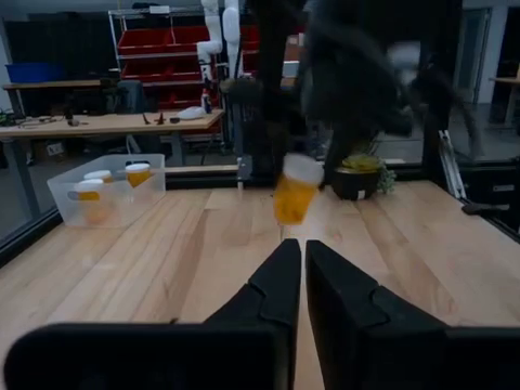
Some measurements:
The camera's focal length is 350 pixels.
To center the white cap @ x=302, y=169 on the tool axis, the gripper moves 0.02 metres right and 0.04 metres down.
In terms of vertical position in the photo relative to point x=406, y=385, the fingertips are further up.
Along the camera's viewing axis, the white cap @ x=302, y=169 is 0.36 metres out.
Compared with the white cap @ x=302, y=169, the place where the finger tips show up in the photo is lower.
